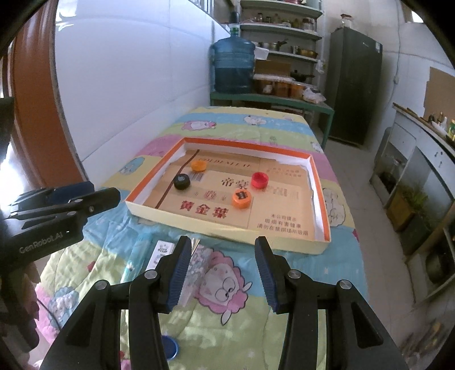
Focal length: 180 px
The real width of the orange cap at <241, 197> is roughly 2.9 cm.
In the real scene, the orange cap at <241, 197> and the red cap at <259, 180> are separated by 6.0 cm, point to point.
